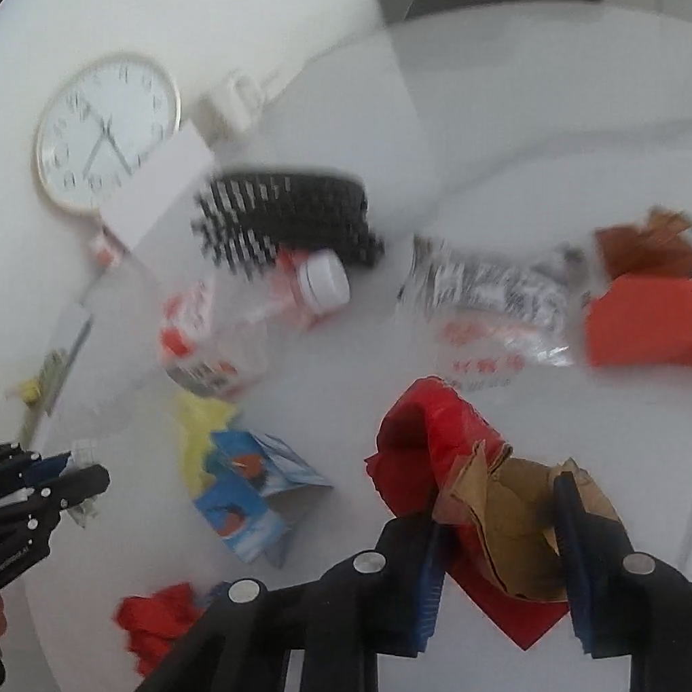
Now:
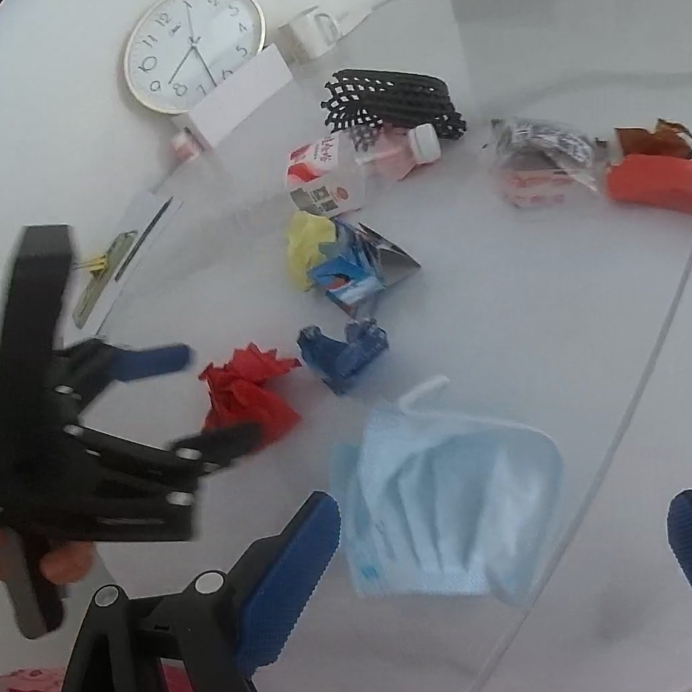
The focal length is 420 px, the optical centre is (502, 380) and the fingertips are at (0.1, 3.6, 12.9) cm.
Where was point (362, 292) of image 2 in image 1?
[260, 542]
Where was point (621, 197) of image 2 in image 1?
[607, 362]
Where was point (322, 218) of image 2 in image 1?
[213, 400]
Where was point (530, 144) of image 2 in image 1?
[461, 305]
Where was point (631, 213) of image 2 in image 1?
[622, 382]
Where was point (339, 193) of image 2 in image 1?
[224, 368]
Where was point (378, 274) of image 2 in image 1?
[279, 506]
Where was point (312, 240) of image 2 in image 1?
[205, 430]
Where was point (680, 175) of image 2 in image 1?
out of view
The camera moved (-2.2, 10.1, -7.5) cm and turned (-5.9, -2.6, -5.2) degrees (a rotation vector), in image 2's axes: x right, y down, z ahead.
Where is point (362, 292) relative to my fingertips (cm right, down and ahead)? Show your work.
In image 1: (260, 542)
Lens distortion: too large to triangulate
Depth by eye ≈ 24.7 cm
Right of the camera ≈ -8.7 cm
Down from the camera ≈ -5.5 cm
Offset = (right, down, depth) − fingertips = (-8.7, -5.5, 24.7) − (0.1, 3.6, 12.9) = (-8.8, -9.1, 11.8) cm
Would closing now pinch that exact spot? no
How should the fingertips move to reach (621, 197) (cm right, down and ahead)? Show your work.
In image 1: (607, 362)
Lens distortion: too large to triangulate
Depth by eye ≈ 25.8 cm
Right of the camera ≈ 8.1 cm
Down from the camera ≈ -12.5 cm
Offset = (right, down, depth) − fingertips = (8.1, -12.5, 25.8) − (0.1, 3.6, 12.9) = (8.0, -16.1, 12.9) cm
Would closing now pinch that exact spot? no
